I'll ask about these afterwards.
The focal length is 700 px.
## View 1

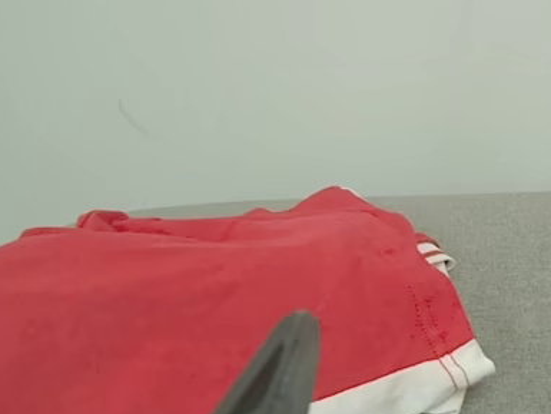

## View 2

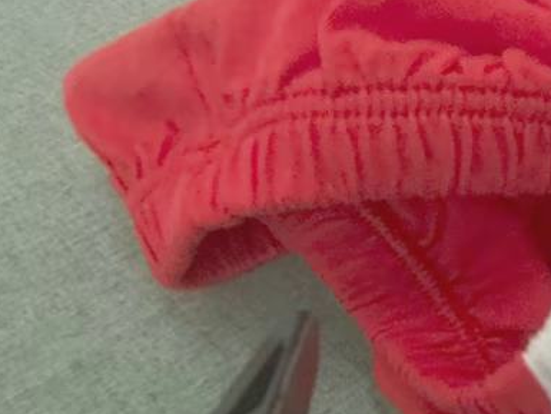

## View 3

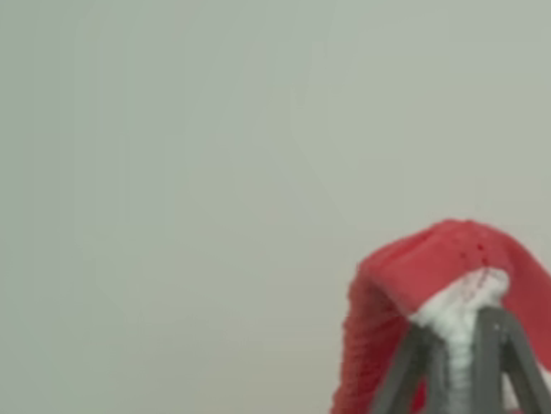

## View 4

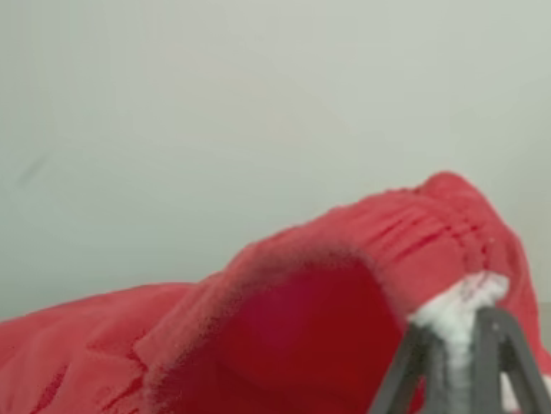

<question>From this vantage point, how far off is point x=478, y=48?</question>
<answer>543 millimetres</answer>
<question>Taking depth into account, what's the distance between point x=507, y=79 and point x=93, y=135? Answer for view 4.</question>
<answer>323 millimetres</answer>
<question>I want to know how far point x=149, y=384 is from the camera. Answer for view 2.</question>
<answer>146 millimetres</answer>
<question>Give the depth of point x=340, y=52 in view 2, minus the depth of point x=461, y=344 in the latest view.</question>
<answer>20 millimetres</answer>
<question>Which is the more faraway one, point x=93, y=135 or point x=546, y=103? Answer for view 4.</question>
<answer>point x=546, y=103</answer>
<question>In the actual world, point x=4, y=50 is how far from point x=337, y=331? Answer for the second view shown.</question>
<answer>153 millimetres</answer>
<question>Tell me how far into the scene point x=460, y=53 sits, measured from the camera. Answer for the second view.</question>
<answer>110 millimetres</answer>
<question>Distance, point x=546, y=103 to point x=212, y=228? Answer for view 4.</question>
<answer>313 millimetres</answer>
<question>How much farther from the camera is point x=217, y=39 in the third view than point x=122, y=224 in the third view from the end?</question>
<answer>167 millimetres</answer>
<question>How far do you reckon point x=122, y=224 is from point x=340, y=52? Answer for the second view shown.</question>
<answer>87 millimetres</answer>
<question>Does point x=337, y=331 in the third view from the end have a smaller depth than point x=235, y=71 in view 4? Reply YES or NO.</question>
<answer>YES</answer>
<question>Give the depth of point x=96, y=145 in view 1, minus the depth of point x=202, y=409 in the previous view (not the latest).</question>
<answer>452 millimetres</answer>
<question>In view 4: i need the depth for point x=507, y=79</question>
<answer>570 millimetres</answer>
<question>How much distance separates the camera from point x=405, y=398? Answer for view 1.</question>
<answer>259 millimetres</answer>
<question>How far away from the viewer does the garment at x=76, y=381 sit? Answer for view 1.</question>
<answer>261 millimetres</answer>
